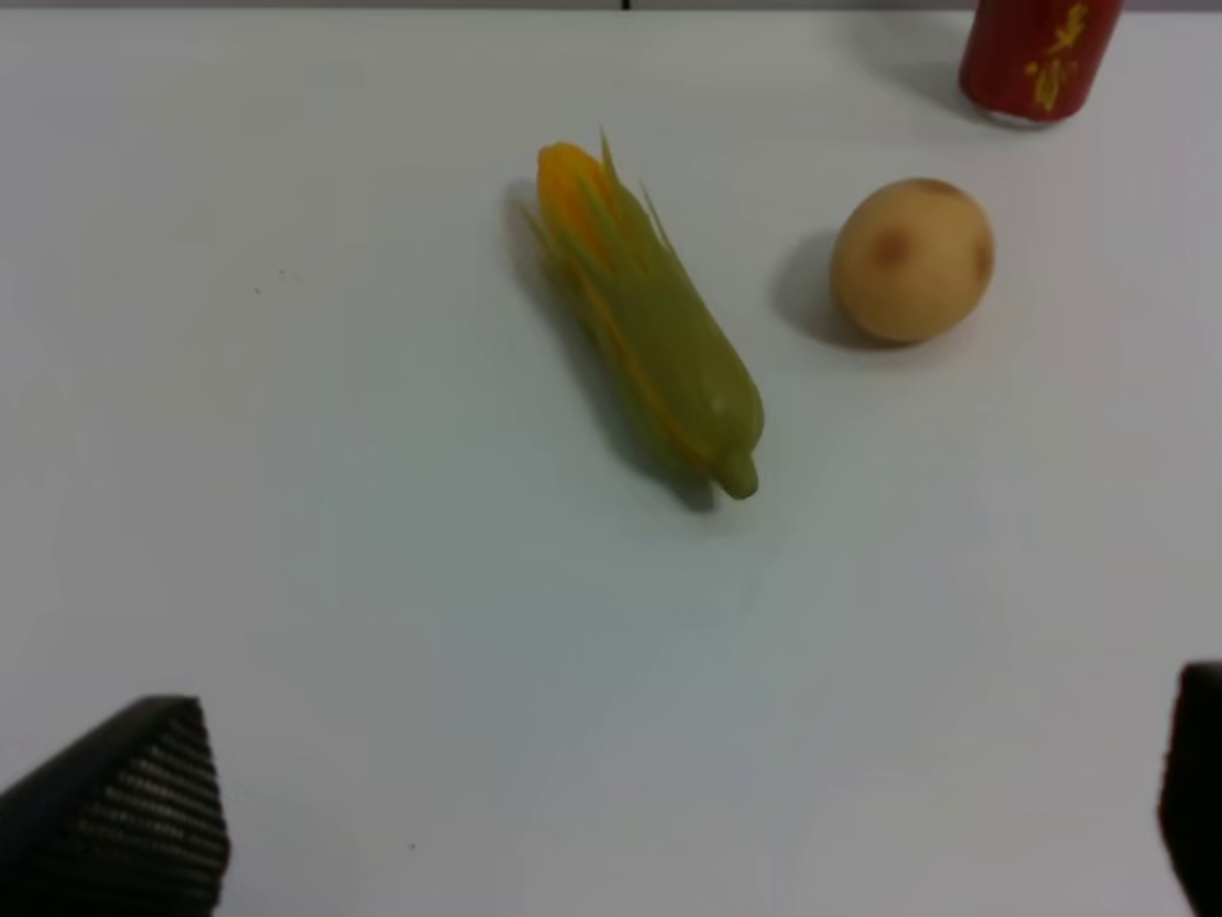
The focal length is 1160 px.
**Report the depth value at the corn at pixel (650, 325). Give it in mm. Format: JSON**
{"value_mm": 438}

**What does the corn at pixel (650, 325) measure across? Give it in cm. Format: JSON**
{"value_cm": 4.7}

